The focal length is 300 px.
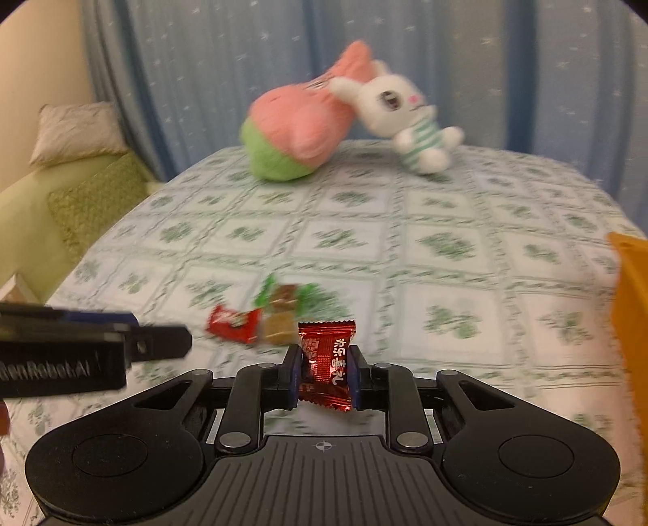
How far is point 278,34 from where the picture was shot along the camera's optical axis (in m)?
0.576

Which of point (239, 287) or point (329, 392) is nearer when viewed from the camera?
point (329, 392)

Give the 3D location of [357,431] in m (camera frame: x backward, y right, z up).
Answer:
(-0.149, 0.019, -0.082)

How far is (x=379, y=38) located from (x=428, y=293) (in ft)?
1.982

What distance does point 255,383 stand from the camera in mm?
83

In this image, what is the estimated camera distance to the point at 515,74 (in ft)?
1.389

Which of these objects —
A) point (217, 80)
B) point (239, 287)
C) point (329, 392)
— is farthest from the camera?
point (217, 80)

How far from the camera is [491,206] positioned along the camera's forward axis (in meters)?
0.305

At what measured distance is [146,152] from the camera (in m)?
1.033

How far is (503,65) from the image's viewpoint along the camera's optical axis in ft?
1.217

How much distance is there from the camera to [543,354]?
16.1 centimetres

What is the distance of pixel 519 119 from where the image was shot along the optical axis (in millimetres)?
483

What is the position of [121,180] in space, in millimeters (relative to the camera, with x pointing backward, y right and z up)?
(-896, -745, 369)

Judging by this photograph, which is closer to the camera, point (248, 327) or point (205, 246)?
point (248, 327)

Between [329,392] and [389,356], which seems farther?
[389,356]

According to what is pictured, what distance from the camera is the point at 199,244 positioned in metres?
0.302

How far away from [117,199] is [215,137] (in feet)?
1.391

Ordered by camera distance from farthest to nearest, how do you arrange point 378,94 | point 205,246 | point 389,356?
1. point 378,94
2. point 205,246
3. point 389,356

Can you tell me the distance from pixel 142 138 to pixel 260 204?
1.042m

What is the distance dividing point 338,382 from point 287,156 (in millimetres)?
299

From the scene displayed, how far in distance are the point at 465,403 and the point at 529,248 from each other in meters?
0.246

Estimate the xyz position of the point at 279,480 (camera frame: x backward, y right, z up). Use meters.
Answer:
(-0.046, -0.008, -0.036)

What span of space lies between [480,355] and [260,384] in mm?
150
